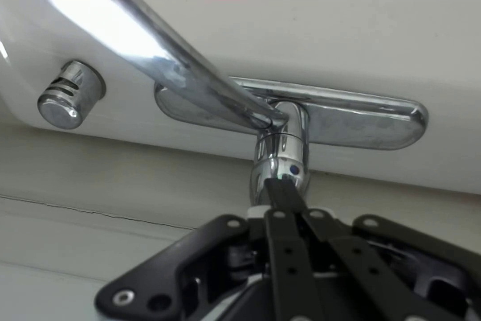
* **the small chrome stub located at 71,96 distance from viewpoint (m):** 0.297
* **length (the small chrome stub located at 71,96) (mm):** 68
